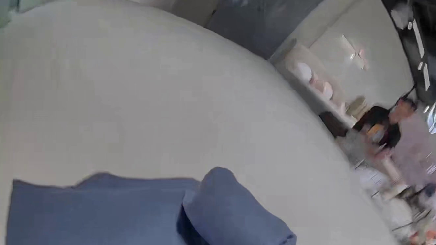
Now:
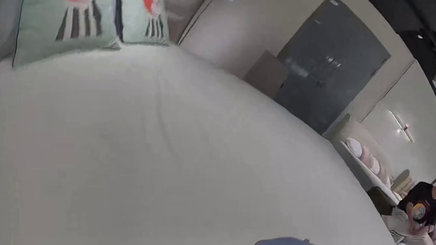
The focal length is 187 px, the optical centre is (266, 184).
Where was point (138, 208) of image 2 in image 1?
out of view
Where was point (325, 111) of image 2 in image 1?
[267, 37]
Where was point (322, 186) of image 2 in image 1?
[236, 98]
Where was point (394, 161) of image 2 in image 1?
[347, 87]
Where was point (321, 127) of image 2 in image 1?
[265, 53]
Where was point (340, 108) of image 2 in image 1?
[284, 33]
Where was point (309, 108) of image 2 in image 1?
[251, 35]
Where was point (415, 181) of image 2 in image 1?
[370, 105]
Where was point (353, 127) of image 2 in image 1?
[301, 52]
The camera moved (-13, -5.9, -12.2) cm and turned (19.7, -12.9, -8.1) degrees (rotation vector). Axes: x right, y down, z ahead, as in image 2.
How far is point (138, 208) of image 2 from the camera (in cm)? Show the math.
Same point in image 1: out of view, so can't triangulate
Depth ≈ 16.7 cm
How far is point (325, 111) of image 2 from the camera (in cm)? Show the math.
Same point in image 1: (267, 37)
Lens distortion: too large to triangulate
Depth ≈ 292.2 cm
